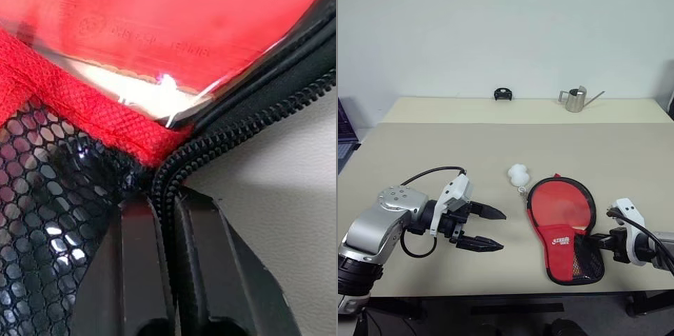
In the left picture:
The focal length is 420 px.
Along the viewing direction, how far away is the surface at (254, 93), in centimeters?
Roughly 8.8 cm from the viewpoint.
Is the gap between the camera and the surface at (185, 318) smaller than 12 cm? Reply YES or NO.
YES.
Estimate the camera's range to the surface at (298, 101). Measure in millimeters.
Somewhere near 85 mm.
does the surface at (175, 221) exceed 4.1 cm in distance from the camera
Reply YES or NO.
YES.
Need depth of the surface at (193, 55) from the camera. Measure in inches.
About 3.7 in.
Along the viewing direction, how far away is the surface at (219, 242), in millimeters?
It's 73 mm away.
